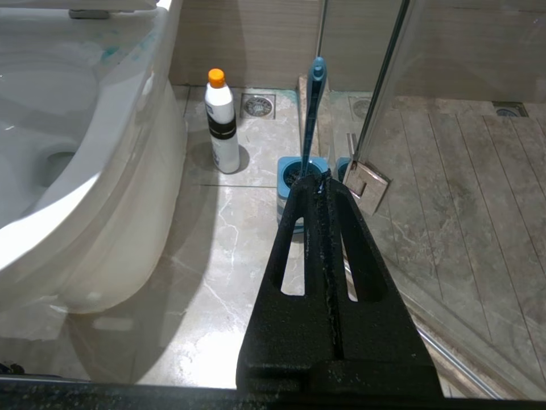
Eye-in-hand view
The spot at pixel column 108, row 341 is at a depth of 68.0 centimetres.
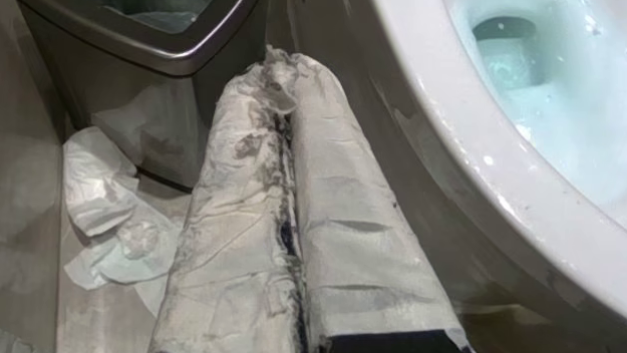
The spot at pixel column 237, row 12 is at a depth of 56.5 centimetres.
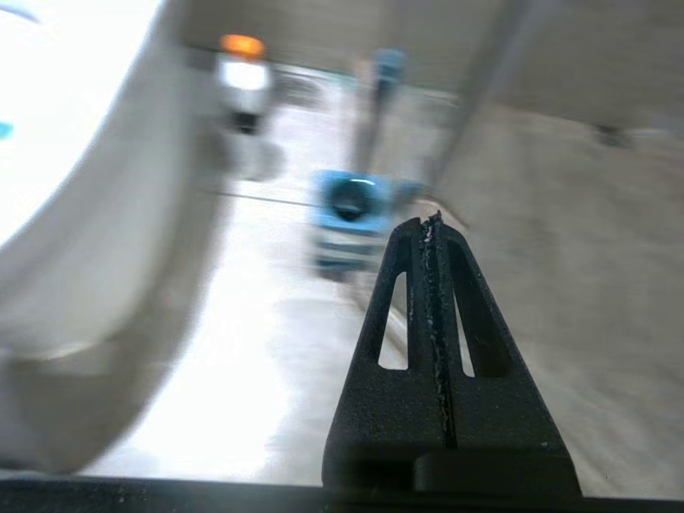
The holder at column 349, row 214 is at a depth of 66.2 centimetres.
